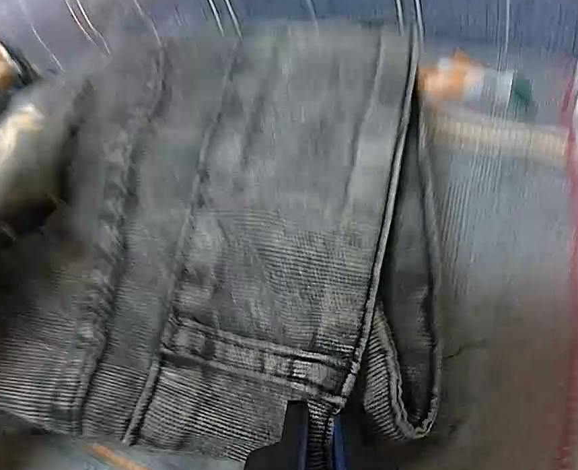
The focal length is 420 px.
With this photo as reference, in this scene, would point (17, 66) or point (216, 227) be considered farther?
point (17, 66)

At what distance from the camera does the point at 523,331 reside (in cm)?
13.9

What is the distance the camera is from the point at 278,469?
0.247ft

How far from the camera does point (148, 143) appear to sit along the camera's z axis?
158 mm

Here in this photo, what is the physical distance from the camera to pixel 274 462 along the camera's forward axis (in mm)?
78

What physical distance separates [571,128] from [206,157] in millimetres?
213

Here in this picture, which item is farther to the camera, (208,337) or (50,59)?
(50,59)

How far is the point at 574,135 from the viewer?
20.2 cm

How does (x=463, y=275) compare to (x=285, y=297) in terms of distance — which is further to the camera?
(x=463, y=275)

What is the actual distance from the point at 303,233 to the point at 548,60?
279 mm

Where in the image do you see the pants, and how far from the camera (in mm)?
[241, 236], 132 mm

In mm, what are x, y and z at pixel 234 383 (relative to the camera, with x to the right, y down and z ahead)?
(-15, 40, 107)

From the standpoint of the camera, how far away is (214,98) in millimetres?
167

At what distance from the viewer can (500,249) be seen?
162 millimetres

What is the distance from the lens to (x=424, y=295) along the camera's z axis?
12.6cm

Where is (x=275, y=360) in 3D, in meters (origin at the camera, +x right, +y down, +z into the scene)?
(-0.004, 0.034, 0.108)

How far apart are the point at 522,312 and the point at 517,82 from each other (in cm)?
18.2
